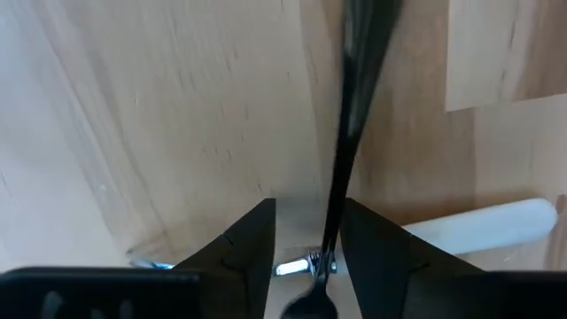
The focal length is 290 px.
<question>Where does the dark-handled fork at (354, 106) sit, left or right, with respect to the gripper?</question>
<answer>right</answer>
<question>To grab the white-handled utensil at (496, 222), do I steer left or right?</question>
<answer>right</answer>
